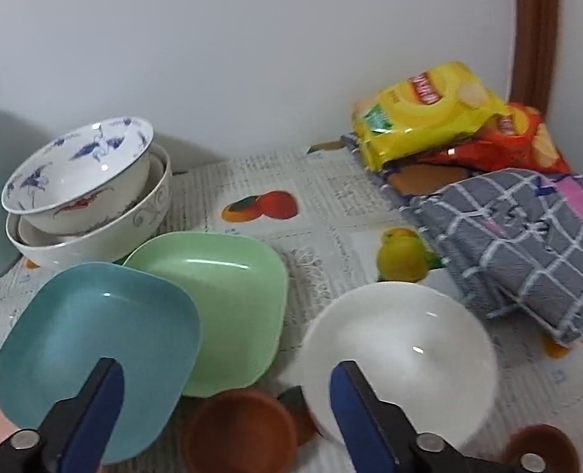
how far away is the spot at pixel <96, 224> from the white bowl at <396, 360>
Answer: 287 millimeters
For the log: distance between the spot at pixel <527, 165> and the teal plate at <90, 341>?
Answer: 491 millimeters
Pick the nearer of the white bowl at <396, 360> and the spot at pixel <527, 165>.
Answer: the white bowl at <396, 360>
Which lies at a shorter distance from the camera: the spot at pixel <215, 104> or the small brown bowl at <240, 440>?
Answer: the small brown bowl at <240, 440>
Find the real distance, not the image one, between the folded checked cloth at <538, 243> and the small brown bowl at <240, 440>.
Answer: 312 millimeters
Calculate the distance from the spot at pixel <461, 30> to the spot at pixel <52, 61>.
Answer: 567 millimeters
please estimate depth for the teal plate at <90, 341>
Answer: 242 millimeters
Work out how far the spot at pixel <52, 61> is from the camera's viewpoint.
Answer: 357 millimeters
